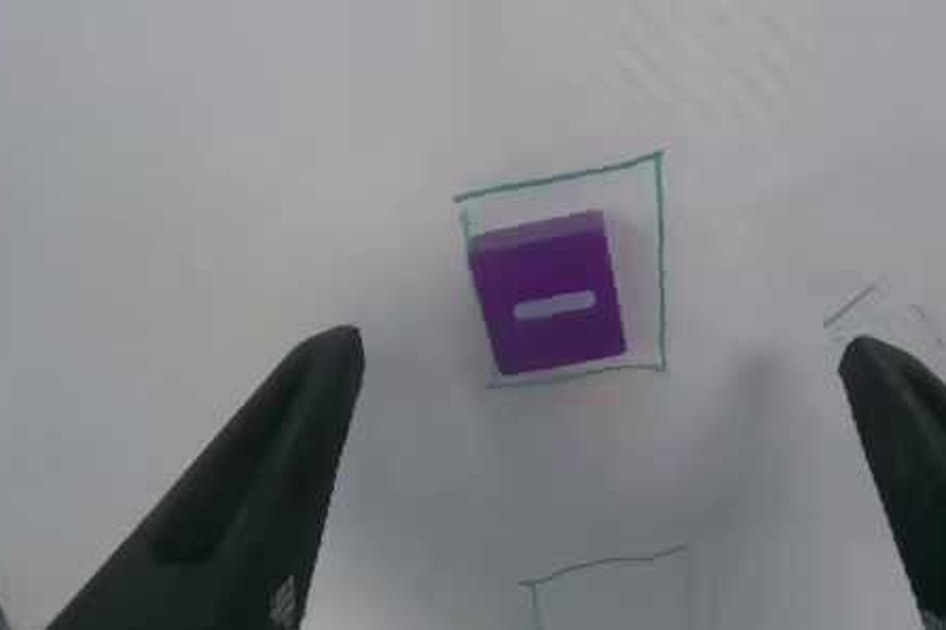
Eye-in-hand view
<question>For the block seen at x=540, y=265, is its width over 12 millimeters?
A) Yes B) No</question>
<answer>A</answer>
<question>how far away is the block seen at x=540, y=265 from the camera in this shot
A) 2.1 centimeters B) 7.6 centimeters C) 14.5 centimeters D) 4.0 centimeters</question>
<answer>C</answer>
